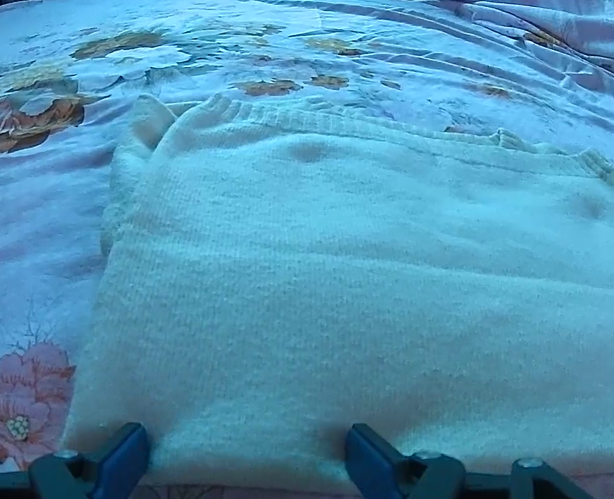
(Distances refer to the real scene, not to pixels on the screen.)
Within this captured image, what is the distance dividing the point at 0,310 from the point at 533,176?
0.364 m

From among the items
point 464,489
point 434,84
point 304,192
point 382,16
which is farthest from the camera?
point 382,16

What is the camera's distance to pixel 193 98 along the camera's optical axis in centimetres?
36.7

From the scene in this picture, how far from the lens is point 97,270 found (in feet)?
0.702

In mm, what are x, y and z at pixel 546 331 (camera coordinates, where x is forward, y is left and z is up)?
(199, -113, -34)

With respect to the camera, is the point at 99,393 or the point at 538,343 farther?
the point at 538,343

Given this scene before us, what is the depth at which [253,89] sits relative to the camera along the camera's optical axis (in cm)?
39.3

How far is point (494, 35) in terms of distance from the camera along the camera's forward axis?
2.797 ft

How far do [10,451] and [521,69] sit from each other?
0.761 metres

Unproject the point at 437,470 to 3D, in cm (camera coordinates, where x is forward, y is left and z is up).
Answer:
(9.1, -2.9, -4.6)

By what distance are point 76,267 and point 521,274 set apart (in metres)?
0.227

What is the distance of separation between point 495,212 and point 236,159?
164mm

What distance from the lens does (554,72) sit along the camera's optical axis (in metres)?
0.647

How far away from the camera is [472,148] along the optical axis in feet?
1.154

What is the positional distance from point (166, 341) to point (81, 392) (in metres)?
0.037

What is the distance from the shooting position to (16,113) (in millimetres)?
356

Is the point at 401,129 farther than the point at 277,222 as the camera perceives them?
Yes

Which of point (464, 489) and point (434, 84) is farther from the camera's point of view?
point (434, 84)

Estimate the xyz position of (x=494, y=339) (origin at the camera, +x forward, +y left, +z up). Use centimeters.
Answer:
(19.0, -8.2, -3.6)

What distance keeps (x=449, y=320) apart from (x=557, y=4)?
2.985 feet

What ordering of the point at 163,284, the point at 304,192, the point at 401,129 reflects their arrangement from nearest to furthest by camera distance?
the point at 163,284 → the point at 304,192 → the point at 401,129

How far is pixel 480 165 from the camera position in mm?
335

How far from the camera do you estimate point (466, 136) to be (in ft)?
1.228
